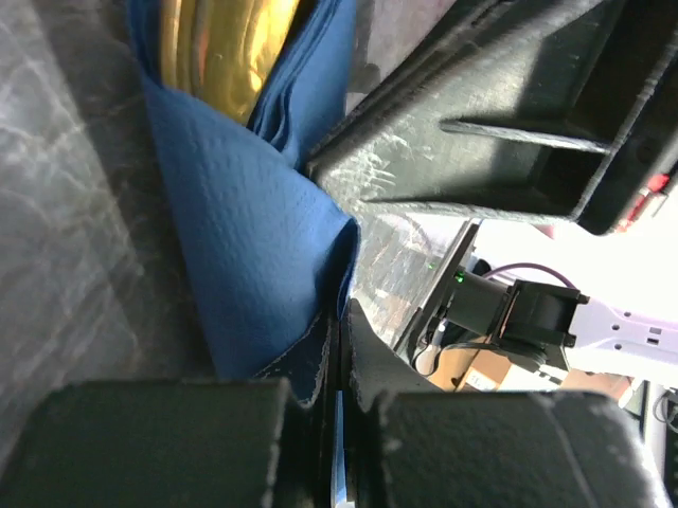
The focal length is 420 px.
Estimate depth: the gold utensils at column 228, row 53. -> About 2.8 inches
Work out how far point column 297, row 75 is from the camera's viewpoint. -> About 3.4 inches
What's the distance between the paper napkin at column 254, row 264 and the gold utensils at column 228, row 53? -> About 1.6 inches
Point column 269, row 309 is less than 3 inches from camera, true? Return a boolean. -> False
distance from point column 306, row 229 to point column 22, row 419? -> About 2.4 inches
